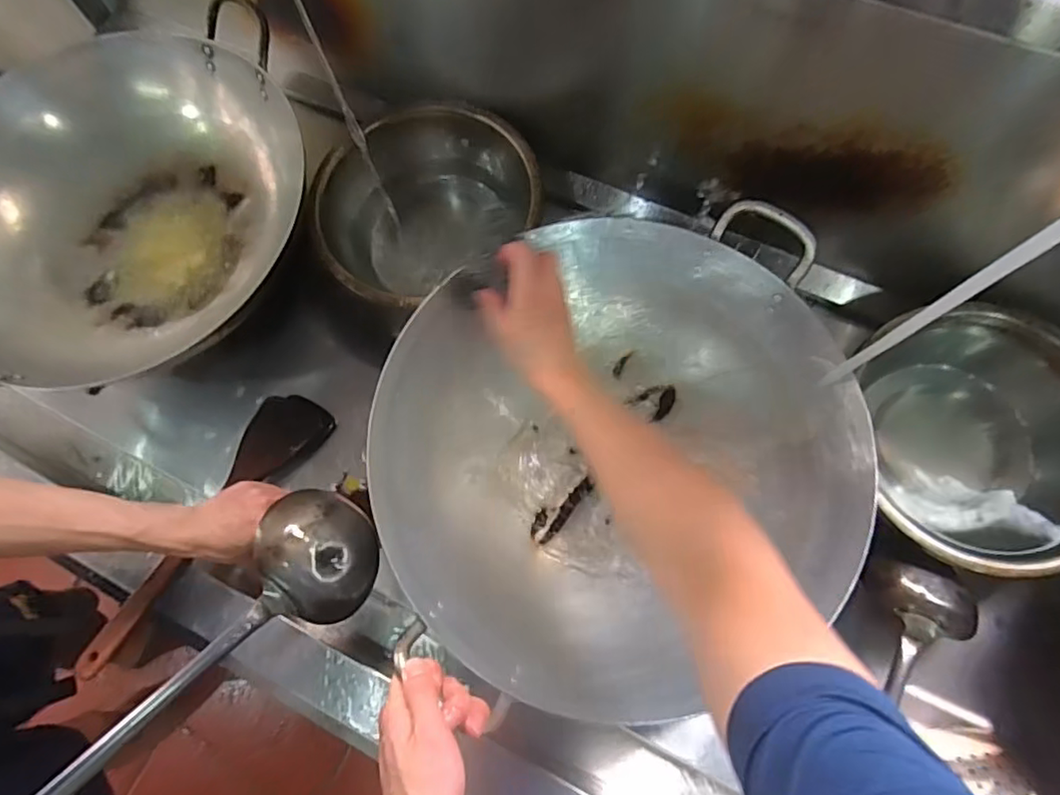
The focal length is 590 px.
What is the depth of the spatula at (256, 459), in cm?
70.6
